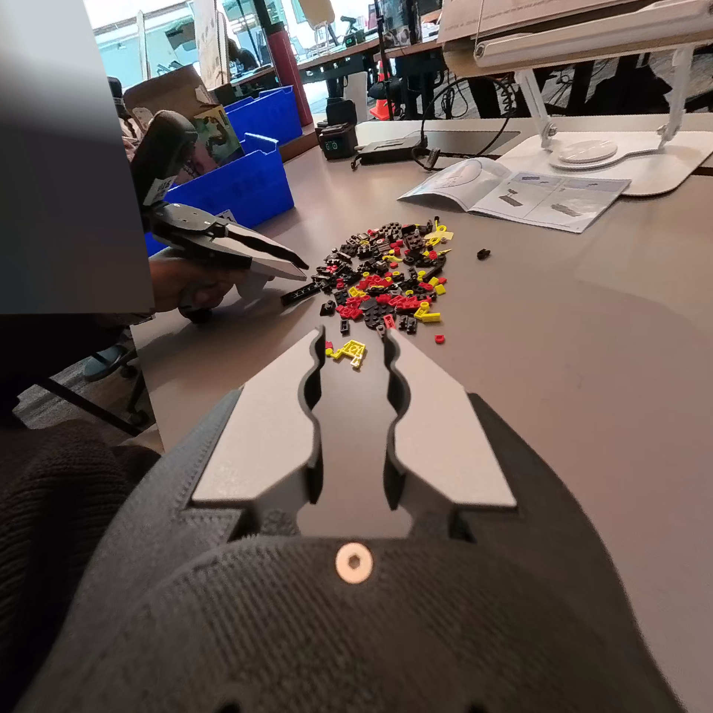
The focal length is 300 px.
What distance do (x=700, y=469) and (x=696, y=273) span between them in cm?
17.3

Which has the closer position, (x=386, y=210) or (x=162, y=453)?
(x=162, y=453)

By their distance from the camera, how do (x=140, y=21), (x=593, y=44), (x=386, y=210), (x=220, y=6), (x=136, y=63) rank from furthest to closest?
(x=136, y=63) → (x=140, y=21) → (x=220, y=6) → (x=386, y=210) → (x=593, y=44)

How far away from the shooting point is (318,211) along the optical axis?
1.704 ft

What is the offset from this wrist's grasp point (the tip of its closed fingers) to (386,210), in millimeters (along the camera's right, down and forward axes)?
(46, -208, 303)

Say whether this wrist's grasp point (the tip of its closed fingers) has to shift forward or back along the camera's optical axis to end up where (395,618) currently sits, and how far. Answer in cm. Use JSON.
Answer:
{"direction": "back", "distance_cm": 10.9}

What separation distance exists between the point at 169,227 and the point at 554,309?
356 millimetres

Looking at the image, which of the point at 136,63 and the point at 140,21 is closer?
the point at 140,21

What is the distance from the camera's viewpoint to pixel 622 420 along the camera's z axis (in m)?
0.182

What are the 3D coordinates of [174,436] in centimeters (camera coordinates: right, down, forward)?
(-16.3, 7.2, 26.8)

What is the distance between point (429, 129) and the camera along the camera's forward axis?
0.664 m

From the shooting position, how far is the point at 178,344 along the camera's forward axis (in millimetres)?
361

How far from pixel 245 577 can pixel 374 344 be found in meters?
0.238

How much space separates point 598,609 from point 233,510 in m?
0.066

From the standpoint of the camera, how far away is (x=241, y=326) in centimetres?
35.3

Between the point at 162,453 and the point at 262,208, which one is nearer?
the point at 162,453

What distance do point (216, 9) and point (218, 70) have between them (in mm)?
139

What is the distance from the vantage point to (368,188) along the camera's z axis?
0.530m

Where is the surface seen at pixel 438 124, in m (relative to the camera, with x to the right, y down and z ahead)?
(0.181, -0.514, 0.664)

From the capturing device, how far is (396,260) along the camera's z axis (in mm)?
356

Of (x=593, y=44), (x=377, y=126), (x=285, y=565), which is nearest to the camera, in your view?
(x=285, y=565)

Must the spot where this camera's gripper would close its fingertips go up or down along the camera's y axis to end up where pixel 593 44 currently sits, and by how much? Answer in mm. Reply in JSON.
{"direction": "up", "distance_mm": 262}

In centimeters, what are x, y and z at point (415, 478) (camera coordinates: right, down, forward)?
(1.3, 2.8, 6.8)

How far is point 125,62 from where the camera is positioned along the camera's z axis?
3961mm

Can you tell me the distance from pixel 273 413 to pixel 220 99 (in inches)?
48.65

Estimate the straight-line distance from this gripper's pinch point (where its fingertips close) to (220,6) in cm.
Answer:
135.7

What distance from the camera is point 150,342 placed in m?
0.380
